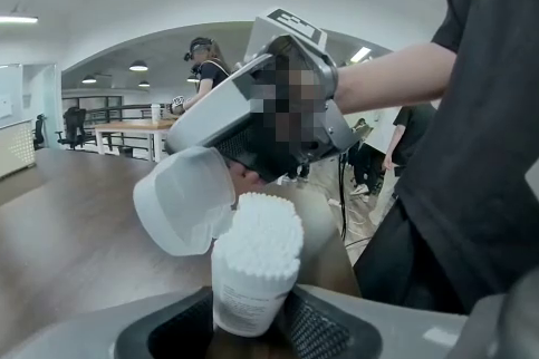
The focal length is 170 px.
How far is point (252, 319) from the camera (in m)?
0.096
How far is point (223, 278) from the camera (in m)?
0.086
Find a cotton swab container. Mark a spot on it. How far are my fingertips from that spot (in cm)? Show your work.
Where the fingertips would meet: at (263, 281), depth ≈ 11.0 cm
Cotton swab container: at (257, 262), depth ≈ 8.1 cm
Ahead = object depth - fingertip depth = 8.1 - 11.0 = -2.9 cm
Right of the fingertips ≈ -0.6 cm
Down from the fingertips ≈ -2.4 cm
Distance = √(ahead² + right² + down²) = √((-2.9)² + (-0.6)² + (-2.4)²) = 3.8 cm
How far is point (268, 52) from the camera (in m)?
0.103
